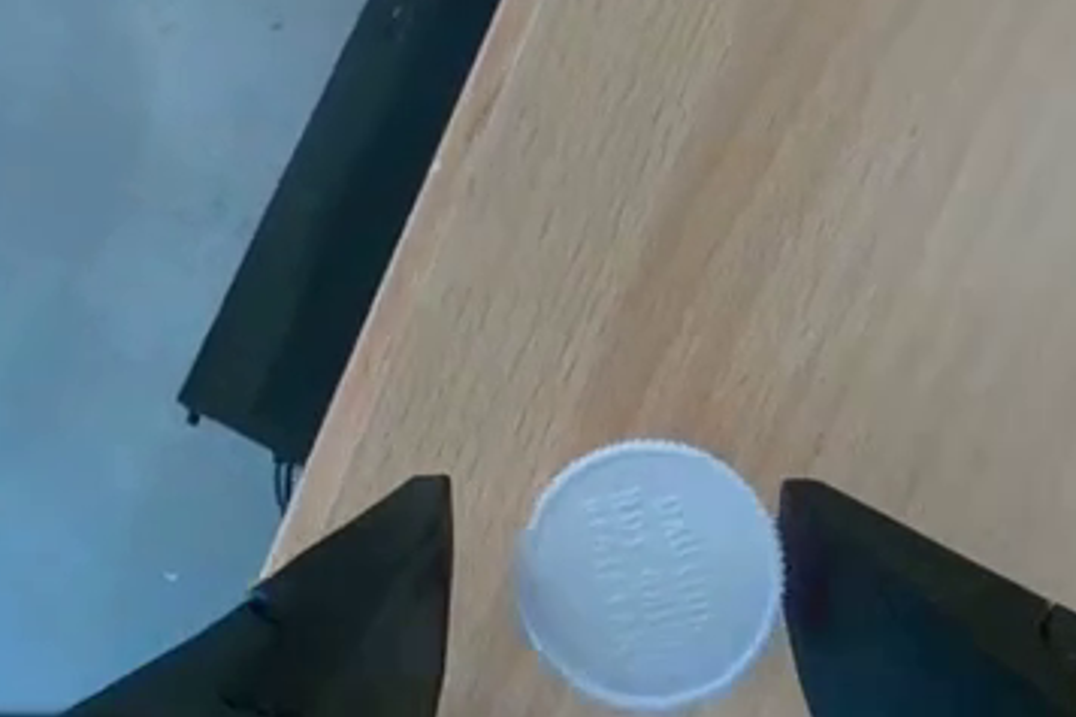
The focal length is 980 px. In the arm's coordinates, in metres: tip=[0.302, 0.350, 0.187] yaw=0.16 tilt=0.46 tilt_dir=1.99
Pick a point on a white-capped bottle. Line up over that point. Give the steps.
White-capped bottle: pixel (651, 576)
Spot straight below the gripper: (634, 527)
Offset right in the image ≈ 0.002 m
Offset up in the image ≈ -0.002 m
Image right, in the arm's axes = (cos(yaw), sin(yaw)) = (cos(0.16), sin(0.16)) = (0.987, 0.159)
Image up, in the arm's axes = (-sin(yaw), cos(yaw)) = (-0.159, 0.987)
Move = offset right × image right + offset up × image up = 0.002 × (0.987, 0.159) + (-0.002) × (-0.159, 0.987) = (0.002, -0.002) m
Goal = tip + move = (0.302, 0.350) + (0.002, -0.002) = (0.304, 0.348) m
Distance to move = √(0.002² + (-0.002)²) = 0.003 m
Lined up before the move (within 0.02 m)? 0.003 < 0.02, so yes
